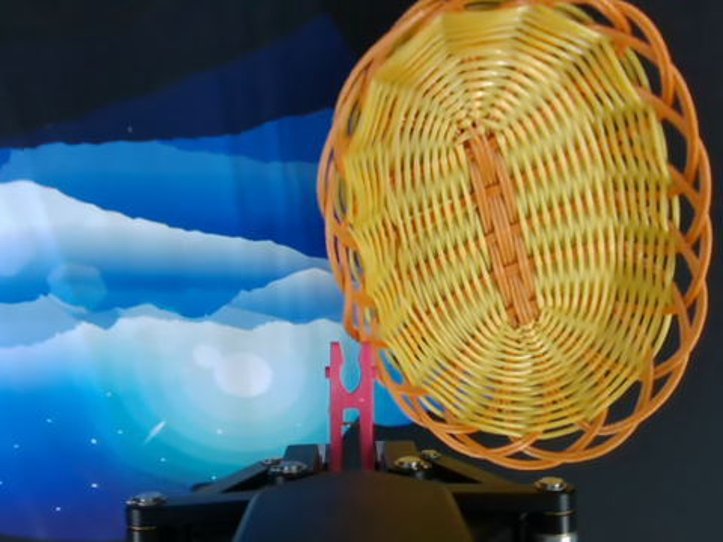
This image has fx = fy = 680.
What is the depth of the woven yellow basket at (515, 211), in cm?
26.8
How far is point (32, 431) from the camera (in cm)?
36.4
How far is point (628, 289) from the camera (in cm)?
30.9
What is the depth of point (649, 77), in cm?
25.7
